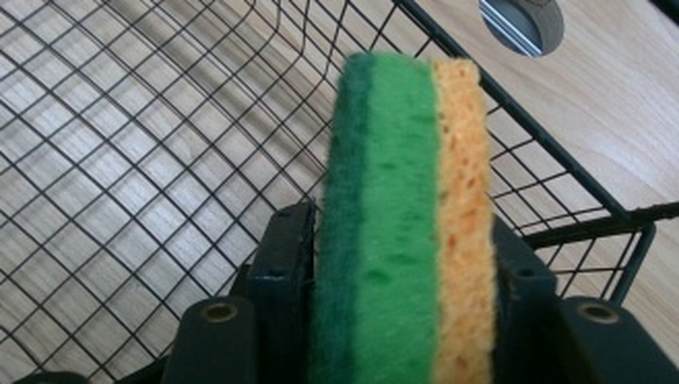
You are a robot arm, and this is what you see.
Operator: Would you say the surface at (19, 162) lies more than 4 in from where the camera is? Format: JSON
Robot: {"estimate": true}
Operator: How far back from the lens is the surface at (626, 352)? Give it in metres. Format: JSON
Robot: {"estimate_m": 0.059}
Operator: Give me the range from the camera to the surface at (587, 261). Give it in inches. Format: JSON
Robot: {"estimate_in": 7.8}
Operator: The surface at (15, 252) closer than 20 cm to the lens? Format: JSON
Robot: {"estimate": true}
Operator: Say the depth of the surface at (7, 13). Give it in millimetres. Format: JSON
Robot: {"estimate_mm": 162}
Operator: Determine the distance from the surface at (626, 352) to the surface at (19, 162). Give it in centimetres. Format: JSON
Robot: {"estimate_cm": 17.4}
